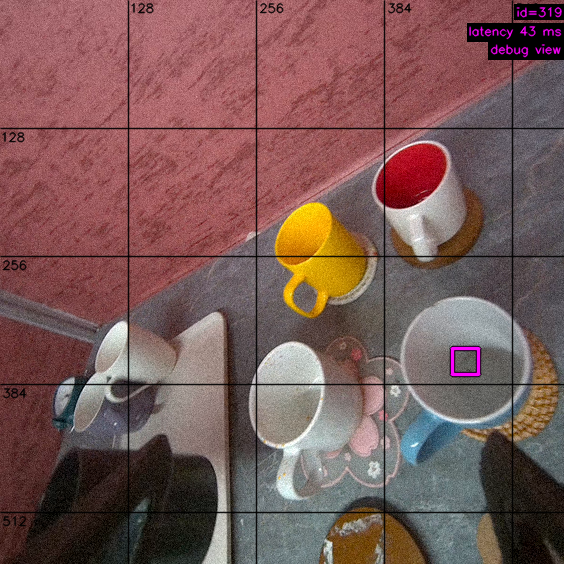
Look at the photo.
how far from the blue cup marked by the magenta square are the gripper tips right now About 24.6 centimeters.
